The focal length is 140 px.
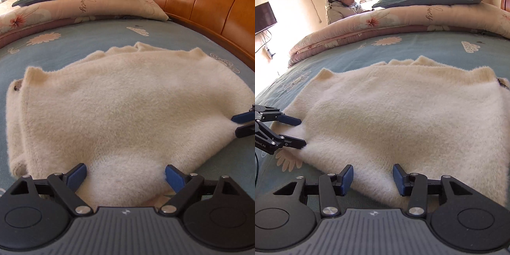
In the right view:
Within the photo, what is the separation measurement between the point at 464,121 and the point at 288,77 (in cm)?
91.1

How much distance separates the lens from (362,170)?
137 millimetres

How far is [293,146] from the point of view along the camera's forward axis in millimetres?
200

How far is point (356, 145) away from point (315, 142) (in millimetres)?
78

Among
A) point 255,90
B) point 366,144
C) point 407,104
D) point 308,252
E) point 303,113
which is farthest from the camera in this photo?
point 255,90

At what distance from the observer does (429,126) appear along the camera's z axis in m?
0.148

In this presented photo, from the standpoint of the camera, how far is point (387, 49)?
49.1cm

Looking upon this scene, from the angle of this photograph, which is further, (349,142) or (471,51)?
(471,51)

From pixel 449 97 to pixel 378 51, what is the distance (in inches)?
17.04

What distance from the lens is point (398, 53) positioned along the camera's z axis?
1.433 ft

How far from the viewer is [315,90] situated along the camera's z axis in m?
0.314

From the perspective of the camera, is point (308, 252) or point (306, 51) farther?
point (306, 51)

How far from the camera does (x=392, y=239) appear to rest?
4.1cm

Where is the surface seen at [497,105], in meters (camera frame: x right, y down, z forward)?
(0.140, -0.028, 0.135)

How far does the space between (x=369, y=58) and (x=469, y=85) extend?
0.380 meters

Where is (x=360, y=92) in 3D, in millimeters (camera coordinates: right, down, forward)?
(-33, -54, 221)

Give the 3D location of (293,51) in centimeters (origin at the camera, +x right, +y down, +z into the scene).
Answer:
(-86.1, -77.3, 110.0)

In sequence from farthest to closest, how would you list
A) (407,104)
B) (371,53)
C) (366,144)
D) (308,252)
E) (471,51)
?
(371,53) → (471,51) → (407,104) → (366,144) → (308,252)

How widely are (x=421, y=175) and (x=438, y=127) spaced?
64 mm

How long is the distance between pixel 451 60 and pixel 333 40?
90.2 centimetres

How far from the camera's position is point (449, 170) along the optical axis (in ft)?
0.374

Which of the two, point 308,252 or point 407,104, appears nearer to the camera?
point 308,252

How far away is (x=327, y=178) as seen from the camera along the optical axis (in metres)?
0.088
